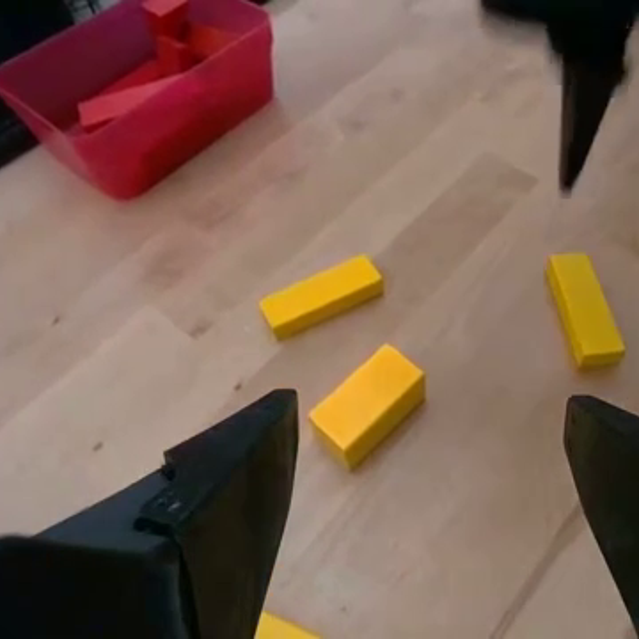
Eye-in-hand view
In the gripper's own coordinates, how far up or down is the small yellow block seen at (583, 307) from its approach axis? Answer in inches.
The TCP, moving up or down in the gripper's frame to center on the small yellow block seen at (583, 307), needs to go 2.0 in down.

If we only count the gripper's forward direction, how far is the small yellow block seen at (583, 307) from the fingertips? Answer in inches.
Only counting the approach direction, the small yellow block seen at (583, 307) is forward of the fingertip plane by 8.9 in.

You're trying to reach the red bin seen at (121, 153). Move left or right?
In this image, the red bin seen at (121, 153) sits on the gripper's left.

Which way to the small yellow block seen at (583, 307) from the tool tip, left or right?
Compared with the jaws, the small yellow block seen at (583, 307) is off to the right.

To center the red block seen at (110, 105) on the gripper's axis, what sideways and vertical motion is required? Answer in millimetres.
To line the gripper up with the red block seen at (110, 105) in its own frame, it should move 208 mm to the left and 64 mm up.

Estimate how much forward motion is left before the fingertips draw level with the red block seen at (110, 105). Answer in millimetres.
Along where the gripper points, the separation between its tips and the red block seen at (110, 105) is 354 mm.

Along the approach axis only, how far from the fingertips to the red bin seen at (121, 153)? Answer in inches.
Looking down the gripper's axis, the fingertips are behind the red bin seen at (121, 153) by 12.7 in.

